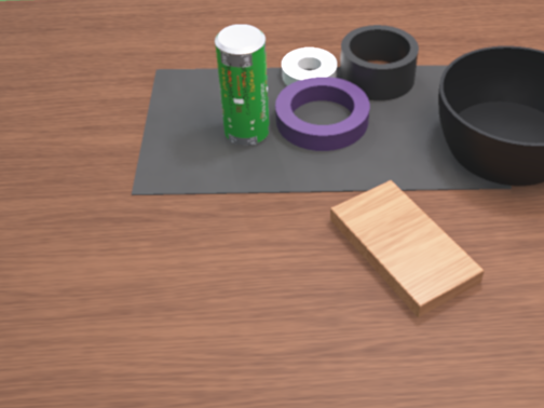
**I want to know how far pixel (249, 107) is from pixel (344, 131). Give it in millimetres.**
112 mm.

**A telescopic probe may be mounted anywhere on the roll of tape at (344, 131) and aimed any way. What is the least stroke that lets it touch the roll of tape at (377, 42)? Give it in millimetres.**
8 mm.

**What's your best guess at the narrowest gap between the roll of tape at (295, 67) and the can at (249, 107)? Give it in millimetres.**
74 mm.

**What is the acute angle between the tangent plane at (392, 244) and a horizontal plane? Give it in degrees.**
0°.

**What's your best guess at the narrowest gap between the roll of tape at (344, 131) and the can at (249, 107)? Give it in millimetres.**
10 mm.

